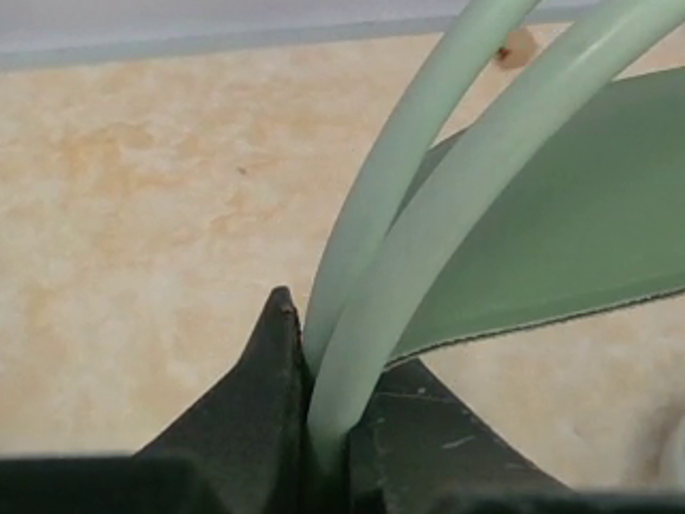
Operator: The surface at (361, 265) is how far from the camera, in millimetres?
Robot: Around 101 millimetres
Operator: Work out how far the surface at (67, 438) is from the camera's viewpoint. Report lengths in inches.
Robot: Around 24.0 inches
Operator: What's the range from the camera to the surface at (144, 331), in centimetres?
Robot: Around 65.9 centimetres
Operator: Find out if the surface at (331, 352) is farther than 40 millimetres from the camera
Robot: Yes
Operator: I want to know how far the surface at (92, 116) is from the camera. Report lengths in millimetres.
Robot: Around 742 millimetres
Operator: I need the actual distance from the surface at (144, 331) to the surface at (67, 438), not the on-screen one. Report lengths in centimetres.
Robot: Around 9.1 centimetres
